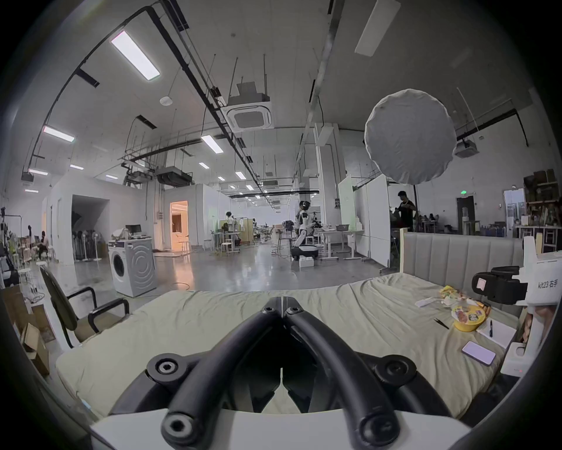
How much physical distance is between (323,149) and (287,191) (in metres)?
2.62

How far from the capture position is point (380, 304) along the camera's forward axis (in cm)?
75.6

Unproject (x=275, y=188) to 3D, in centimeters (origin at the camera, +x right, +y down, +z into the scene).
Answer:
(-27.9, -184.7, 809.9)

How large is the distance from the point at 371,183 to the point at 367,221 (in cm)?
90.6

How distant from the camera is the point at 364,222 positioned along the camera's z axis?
3731 millimetres

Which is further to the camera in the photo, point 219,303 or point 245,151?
point 245,151

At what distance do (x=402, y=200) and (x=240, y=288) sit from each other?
4.54 m

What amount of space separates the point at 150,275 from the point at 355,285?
2.81 metres

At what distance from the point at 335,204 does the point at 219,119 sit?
4.82 metres

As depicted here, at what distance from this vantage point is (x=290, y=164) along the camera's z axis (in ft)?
27.23

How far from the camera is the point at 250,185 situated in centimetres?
790.9

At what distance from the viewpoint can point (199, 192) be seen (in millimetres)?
6790

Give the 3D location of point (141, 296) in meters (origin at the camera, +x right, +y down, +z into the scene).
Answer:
(-2.065, 1.046, 1.746)

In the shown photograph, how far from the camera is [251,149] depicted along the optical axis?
7663mm

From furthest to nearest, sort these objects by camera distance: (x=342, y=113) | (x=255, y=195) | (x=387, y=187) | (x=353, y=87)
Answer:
(x=255, y=195) > (x=342, y=113) > (x=353, y=87) > (x=387, y=187)

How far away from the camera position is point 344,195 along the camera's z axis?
14.570 ft

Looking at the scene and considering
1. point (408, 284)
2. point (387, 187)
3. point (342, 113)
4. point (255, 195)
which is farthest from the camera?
point (255, 195)

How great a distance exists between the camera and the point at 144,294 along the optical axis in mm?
1828

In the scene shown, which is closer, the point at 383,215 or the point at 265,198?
the point at 383,215

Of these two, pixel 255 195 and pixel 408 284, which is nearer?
pixel 408 284

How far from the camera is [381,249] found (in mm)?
2906

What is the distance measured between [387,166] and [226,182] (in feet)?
25.44

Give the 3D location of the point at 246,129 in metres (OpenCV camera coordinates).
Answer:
(-0.816, -2.259, 3.433)
